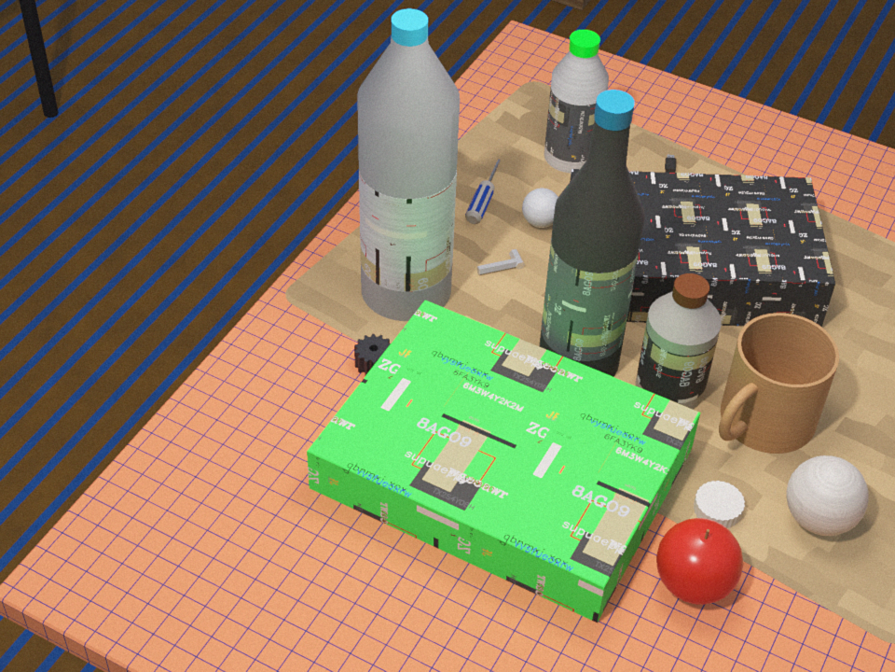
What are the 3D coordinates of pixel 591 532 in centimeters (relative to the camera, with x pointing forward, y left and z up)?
(115.3, -11.5, -15.7)

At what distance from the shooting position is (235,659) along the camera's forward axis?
1125 mm

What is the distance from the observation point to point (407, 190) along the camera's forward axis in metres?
1.259

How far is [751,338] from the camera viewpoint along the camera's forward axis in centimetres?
128.5

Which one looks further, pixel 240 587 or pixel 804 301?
pixel 804 301

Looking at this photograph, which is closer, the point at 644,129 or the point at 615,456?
the point at 615,456

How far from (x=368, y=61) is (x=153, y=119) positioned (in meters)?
0.455

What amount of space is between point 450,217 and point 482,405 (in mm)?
185

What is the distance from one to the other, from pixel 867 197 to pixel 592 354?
0.422m

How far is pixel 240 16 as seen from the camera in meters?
3.026

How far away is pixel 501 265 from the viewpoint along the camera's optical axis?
142.3 centimetres

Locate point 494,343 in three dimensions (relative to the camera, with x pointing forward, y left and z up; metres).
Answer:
(1.290, -0.042, -0.007)

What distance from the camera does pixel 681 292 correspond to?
122.8 centimetres

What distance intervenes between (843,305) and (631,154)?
0.955 feet

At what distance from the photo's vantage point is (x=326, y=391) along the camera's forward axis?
131.5 cm

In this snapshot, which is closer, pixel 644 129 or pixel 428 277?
pixel 428 277

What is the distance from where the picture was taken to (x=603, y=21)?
305.4cm
